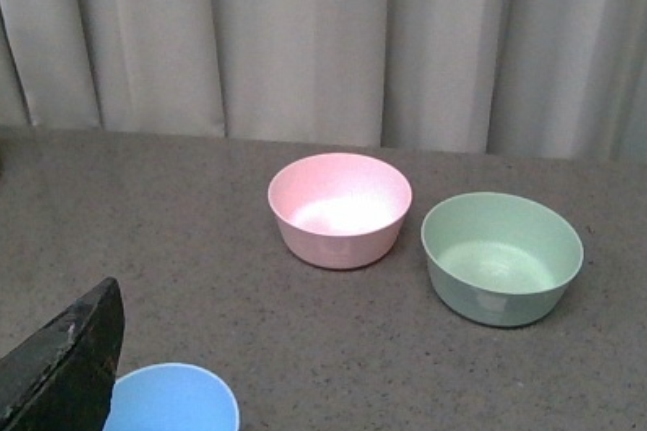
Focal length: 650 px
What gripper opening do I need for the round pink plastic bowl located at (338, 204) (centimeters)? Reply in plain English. The round pink plastic bowl located at (338, 204) is approximately 11.1 centimeters in width.
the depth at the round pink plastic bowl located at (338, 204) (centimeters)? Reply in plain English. The distance between the lens and the round pink plastic bowl located at (338, 204) is 59.3 centimeters.
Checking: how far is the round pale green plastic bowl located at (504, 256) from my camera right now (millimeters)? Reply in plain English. The round pale green plastic bowl located at (504, 256) is at a depth of 527 millimeters.
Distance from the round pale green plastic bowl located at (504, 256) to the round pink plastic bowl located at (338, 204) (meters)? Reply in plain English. As the crow flies, the round pink plastic bowl located at (338, 204) to the round pale green plastic bowl located at (504, 256) is 0.153 meters.
